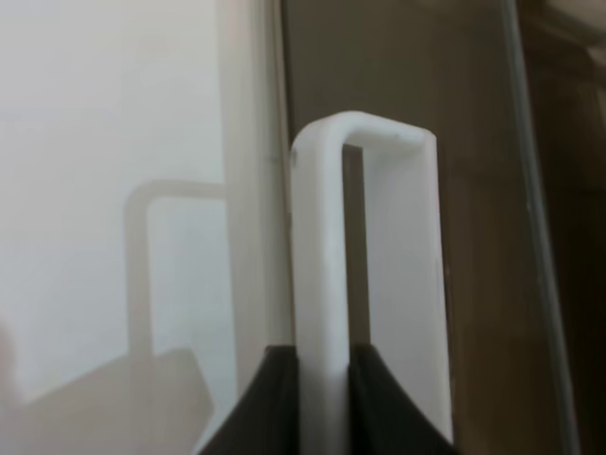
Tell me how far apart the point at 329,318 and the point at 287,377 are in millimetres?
13

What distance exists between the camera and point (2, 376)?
0.14 metres

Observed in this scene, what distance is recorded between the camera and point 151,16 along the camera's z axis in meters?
0.18

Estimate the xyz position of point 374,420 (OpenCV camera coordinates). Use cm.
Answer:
(1.0, 2.9, 8.7)

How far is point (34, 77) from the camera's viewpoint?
154 millimetres

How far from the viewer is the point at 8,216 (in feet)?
0.48

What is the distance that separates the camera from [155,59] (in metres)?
0.18

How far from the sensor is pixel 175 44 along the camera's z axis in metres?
0.19

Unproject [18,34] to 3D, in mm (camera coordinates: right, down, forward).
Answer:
(-75, -51, 153)

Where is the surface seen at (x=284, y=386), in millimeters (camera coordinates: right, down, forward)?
(-3, 27, 97)

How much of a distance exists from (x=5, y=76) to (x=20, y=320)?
62 millimetres

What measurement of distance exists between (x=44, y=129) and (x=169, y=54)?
0.160 ft

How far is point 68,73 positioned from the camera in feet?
0.53

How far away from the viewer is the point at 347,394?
0.10m

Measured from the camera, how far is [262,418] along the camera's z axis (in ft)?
0.29
